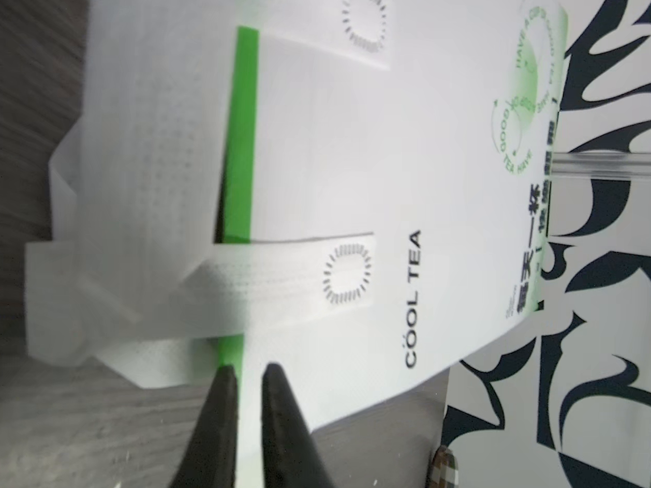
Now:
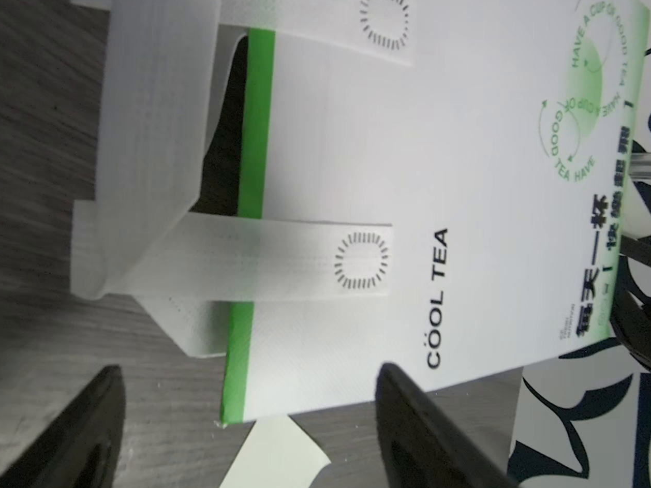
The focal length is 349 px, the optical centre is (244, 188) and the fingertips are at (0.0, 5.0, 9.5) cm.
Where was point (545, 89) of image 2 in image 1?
[496, 89]
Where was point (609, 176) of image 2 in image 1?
[541, 167]
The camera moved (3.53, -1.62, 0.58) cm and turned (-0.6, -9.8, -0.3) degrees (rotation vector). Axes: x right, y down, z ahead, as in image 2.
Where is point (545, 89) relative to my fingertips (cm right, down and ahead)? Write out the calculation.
In image 1: (496, 89)
Lens distortion: small
Corrected for the turn = (496, 89) rotated by (0.6, 9.8, 0.3) degrees = (603, 71)
Parallax in x = 603 − 545 = 58 px
Pixels from centre = 603 − 244 = 359 px
Depth = (focal length × move right − pixels from centre × move ahead) ÷ parallax = (349 × 3.53 − 359 × 0.58) ÷ 58 = (1231.97 − 208.22) ÷ 58 = 1023.75 ÷ 58 = 17.7 cm
Right of the camera ≈ 15.3 cm
Down from the camera ≈ -4.7 cm
Offset = (right, down, depth) − fingertips = (15.3, -4.7, 17.7) − (0.0, 5.0, 9.5) = (15.3, -9.7, 8.2) cm
Between the fingers? no
